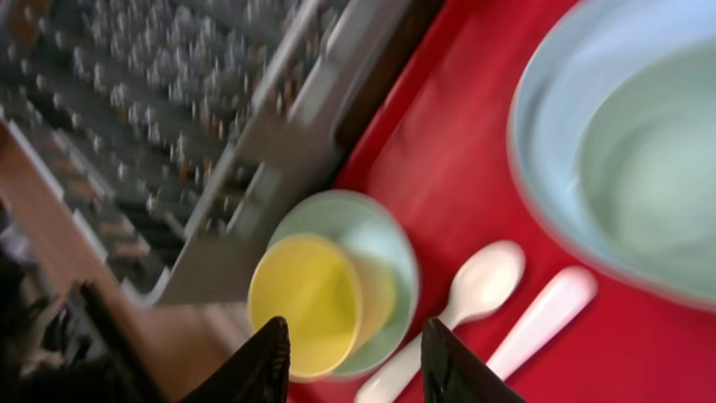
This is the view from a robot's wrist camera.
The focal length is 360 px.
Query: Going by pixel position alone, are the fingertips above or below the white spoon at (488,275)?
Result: below
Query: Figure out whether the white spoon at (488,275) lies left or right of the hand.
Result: right
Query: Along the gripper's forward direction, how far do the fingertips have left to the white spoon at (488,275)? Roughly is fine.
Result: 118 mm
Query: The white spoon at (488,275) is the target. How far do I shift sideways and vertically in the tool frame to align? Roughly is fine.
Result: right: 84 mm / down: 68 mm
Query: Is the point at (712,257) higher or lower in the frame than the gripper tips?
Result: higher
